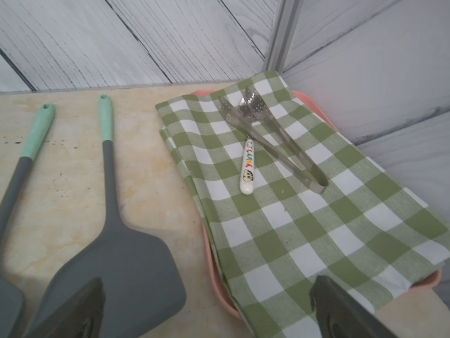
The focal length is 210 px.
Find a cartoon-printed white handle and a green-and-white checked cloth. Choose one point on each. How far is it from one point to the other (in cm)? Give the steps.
Cartoon-printed white handle: pixel (248, 167), depth ≈ 24.1 cm
Green-and-white checked cloth: pixel (362, 233), depth ≈ 20.5 cm
Difference in the image plane ≈ 11.9 cm
Depth difference = 24.1 − 20.5 = 3.6 cm
Distance = √(difference in the image plane² + depth difference²) = √(11.9² + 3.6²) = 12.4 cm
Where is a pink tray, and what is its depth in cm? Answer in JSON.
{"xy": [426, 284], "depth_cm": 17.4}
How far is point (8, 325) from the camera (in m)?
0.135
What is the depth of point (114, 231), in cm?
19.2
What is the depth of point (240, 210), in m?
0.209
